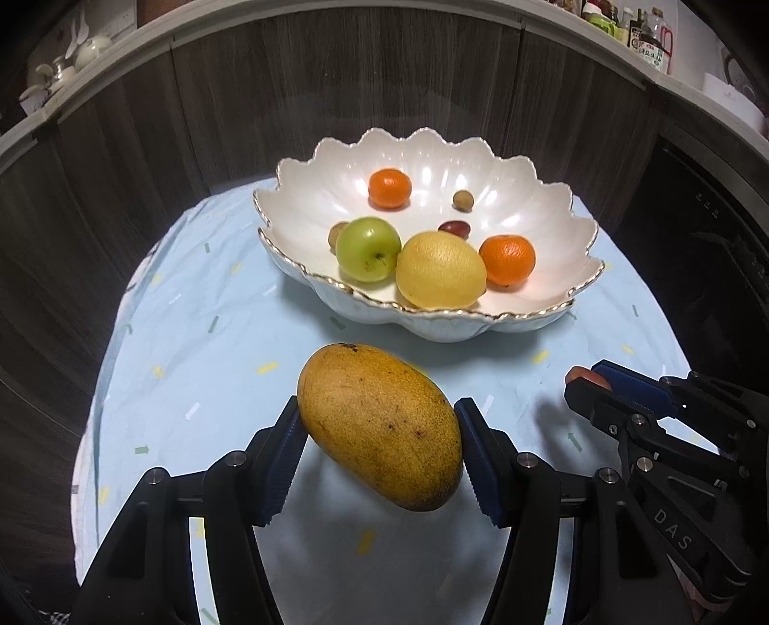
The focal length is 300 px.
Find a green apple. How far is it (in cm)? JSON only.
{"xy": [366, 243], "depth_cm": 19.4}
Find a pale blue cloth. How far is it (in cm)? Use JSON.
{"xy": [215, 337], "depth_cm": 19.5}
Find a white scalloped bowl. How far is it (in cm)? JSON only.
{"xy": [321, 192], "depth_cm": 26.5}
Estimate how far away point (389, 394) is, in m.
0.099
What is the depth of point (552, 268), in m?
0.212
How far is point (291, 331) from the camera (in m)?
0.202
